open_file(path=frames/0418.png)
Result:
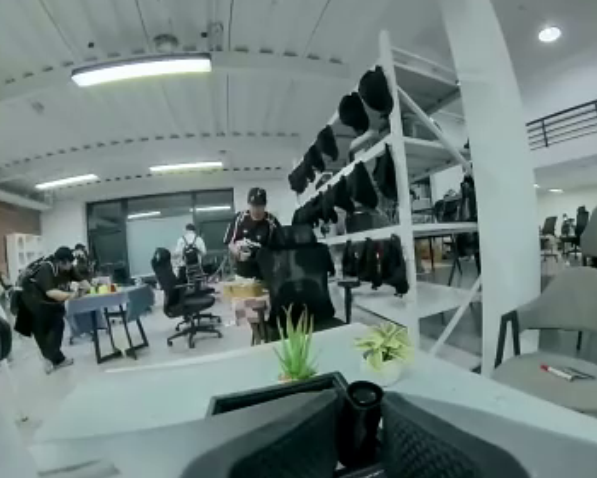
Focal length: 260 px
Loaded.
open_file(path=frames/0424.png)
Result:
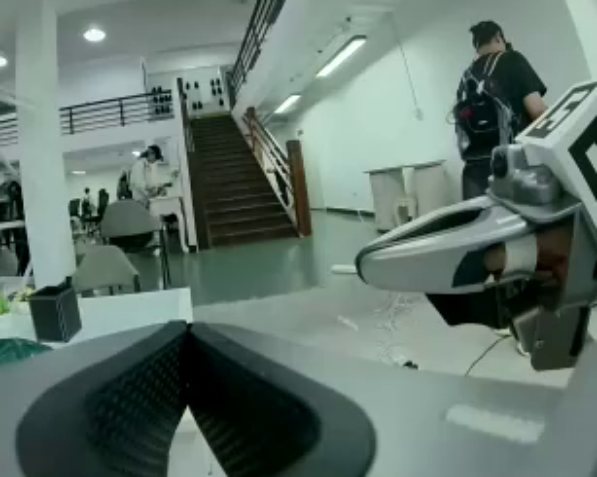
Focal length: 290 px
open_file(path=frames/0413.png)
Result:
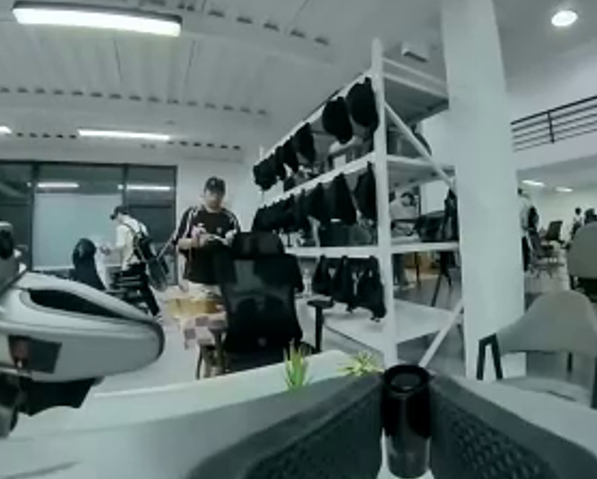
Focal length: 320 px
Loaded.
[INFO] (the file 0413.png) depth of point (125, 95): 3.73 metres.
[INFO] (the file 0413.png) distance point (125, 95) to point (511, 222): 4.25 metres.
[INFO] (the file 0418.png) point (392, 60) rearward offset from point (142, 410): 0.75 metres.
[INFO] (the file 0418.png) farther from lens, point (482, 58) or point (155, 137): Point (155, 137).
